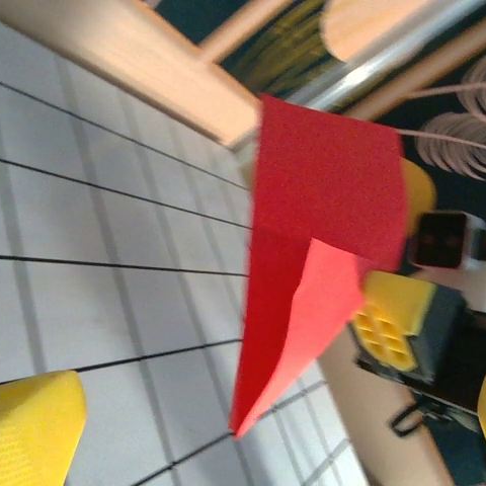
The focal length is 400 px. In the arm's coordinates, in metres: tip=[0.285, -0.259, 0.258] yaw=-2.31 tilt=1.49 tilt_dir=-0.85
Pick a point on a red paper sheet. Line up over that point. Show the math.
Red paper sheet: at (329, 194)
Going straight down, the gripper lands: left of the image
Error right in the image ~ 0.037 m
Error up in the image ~ 0.147 m
Image right, in the arm's axes = (cos(yaw), sin(yaw)) = (cos(-2.31), sin(-2.31)) = (-0.674, -0.739)
Image up, in the arm's axes = (-sin(yaw), cos(yaw)) = (0.739, -0.674)
Move = error right * image right + error up * image up = 0.037 * (-0.674, -0.739) + 0.147 * (0.739, -0.674) = (0.084, -0.126) m
Target = tip + move = (0.285, -0.259) + (0.084, -0.126) = (0.369, -0.385) m
Length of the move = sqrt(0.084**2 + (-0.126)**2) = 0.151 m
Already lined up (within 0.02 m)? 0.151 >= 0.02, so no
